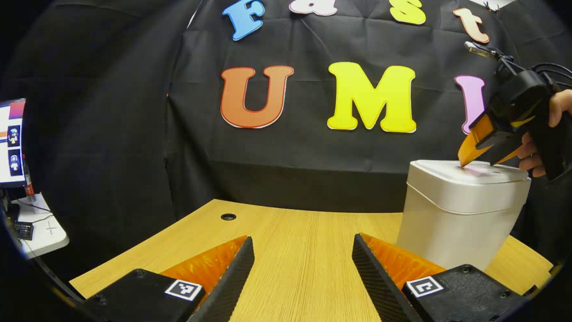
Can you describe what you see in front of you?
A light wooden table stands in front of a black cloth backdrop decorated with large colourful letters. On the right, a hand holds a black and orange gripper against the top of a white container. Part of a lit screen shows at the left edge, and my own two gripper fingers are at the bottom of the view.
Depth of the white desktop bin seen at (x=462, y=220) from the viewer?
~18.3 centimetres
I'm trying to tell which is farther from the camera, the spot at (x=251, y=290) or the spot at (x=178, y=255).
The spot at (x=178, y=255)
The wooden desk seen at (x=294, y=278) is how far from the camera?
~36.9 centimetres
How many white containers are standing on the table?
Just one.
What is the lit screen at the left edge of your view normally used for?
Displaying images and information.
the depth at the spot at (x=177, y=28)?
~66.8 centimetres
